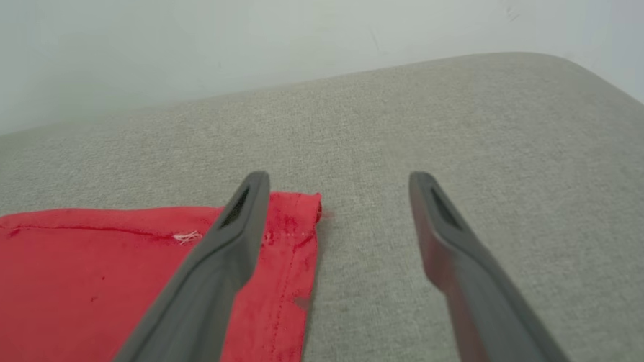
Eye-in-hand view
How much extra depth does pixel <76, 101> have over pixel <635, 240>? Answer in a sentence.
My estimate is 0.36 m.
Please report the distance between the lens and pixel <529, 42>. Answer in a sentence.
Its depth is about 0.53 m.
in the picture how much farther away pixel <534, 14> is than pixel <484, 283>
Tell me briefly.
Just about 0.43 m.
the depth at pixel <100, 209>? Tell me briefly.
Somewhere near 0.24 m.
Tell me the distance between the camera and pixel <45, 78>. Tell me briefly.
Looks like 0.51 m.
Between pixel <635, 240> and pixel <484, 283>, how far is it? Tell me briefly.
Around 0.17 m.
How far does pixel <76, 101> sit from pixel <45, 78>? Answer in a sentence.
The distance is about 0.05 m.
